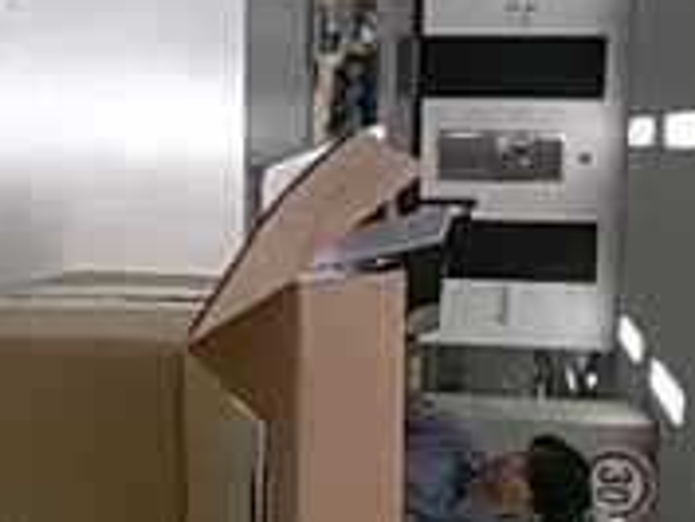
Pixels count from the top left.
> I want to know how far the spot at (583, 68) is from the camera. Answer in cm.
927.1 cm
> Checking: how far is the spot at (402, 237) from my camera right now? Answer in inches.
49.6 in
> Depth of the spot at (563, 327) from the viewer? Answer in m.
9.806 m
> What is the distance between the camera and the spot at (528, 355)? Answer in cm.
994.9 cm
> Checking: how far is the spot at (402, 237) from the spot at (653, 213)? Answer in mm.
7363 mm
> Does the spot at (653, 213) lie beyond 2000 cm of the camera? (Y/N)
N
